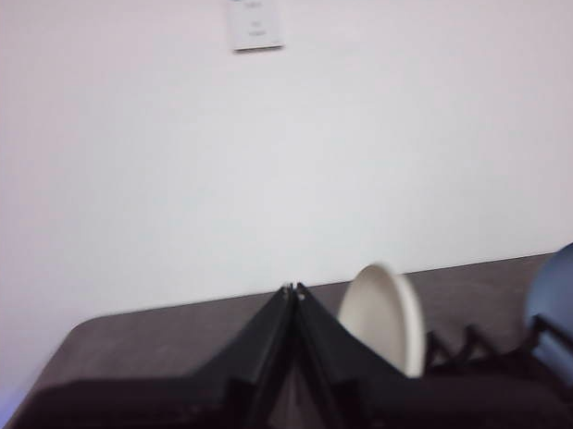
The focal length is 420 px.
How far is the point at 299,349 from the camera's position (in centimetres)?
10.9

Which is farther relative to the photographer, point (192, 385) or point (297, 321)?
point (297, 321)

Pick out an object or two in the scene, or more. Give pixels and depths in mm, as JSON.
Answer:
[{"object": "plate rack", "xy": [479, 355], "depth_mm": 567}]

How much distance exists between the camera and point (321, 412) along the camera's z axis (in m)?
0.084

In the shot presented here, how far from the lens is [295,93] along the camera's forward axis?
787 mm

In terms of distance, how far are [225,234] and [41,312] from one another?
0.365 m

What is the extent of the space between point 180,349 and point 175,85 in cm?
46.1

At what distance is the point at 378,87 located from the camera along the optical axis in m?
0.801

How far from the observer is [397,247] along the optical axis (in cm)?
87.8

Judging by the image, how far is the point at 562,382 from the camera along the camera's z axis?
0.507 metres

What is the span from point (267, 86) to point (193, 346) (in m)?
0.478

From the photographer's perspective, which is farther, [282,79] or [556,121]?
[556,121]

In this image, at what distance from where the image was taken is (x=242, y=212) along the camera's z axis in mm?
808

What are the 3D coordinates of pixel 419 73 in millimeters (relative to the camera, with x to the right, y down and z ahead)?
(256, -271, 805)

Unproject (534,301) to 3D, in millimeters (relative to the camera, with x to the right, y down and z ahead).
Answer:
(346, 122, 585)

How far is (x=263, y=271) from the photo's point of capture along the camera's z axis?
0.838 meters

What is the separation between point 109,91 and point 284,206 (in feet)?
1.229

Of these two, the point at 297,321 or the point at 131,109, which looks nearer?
the point at 297,321
